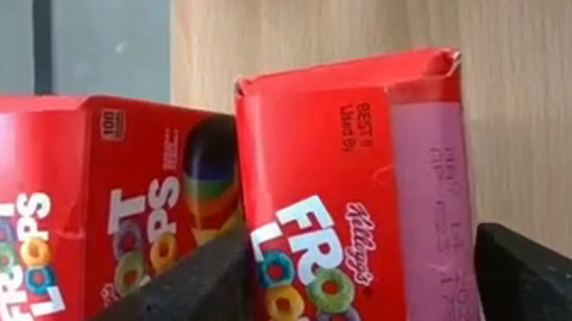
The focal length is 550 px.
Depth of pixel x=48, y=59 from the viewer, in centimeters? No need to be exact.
162 cm
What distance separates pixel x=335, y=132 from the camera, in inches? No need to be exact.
3 in
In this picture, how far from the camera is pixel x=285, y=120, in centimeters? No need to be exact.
9 cm
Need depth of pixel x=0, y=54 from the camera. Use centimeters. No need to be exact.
170 cm
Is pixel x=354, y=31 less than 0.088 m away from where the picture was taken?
no
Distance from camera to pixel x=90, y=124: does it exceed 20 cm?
no
